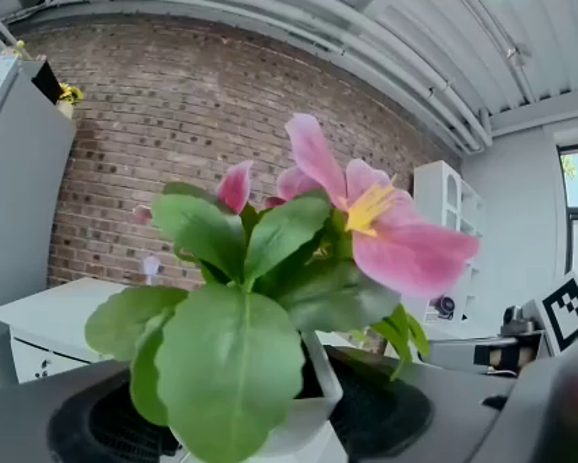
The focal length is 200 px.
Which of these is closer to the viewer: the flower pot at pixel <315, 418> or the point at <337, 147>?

The closer one is the flower pot at pixel <315, 418>.

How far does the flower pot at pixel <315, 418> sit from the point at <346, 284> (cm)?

About 5.7 cm, straight-line.

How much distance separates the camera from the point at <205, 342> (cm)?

About 5.0 cm from the camera.

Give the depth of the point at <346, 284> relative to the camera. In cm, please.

Its depth is about 7.9 cm.

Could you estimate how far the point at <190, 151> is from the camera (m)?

About 0.962 m.

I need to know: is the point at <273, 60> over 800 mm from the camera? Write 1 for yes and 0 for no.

1

